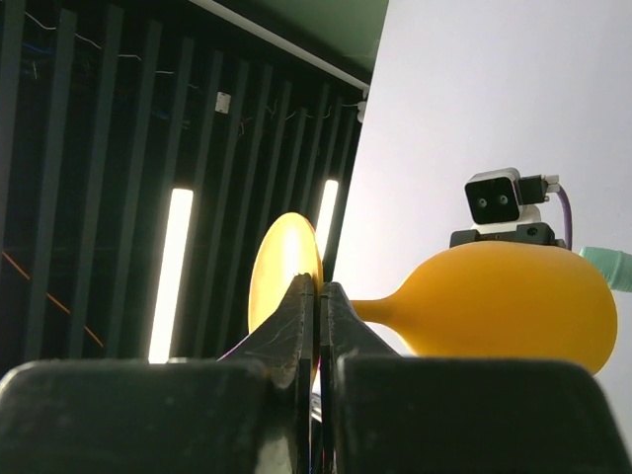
| depth of pixel (297, 353) | 8cm. |
| camera-to-pixel (326, 149) distance | 261cm. |
| far object pixel (35, 304) vs pixel (310, 41) | Pixel (310, 41). |
